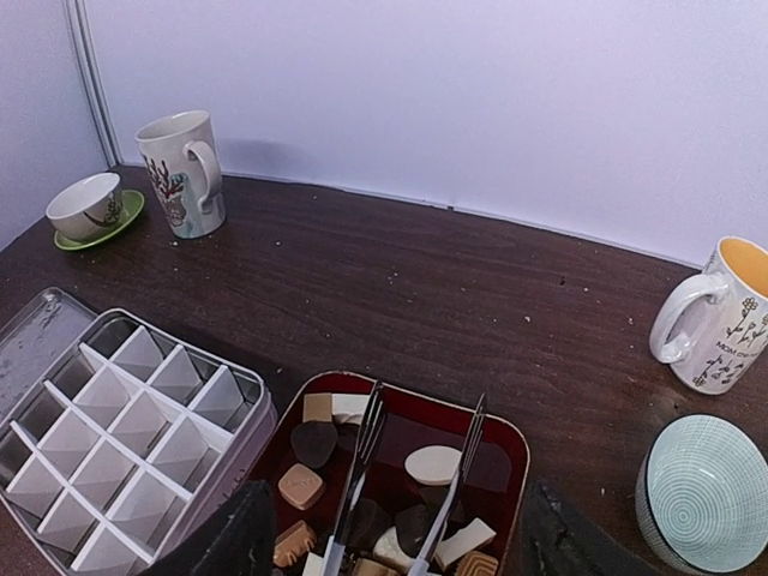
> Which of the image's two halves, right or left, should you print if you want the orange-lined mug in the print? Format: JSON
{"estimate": "right"}
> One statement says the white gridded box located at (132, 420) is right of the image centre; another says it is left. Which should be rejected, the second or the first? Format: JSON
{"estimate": "the first"}
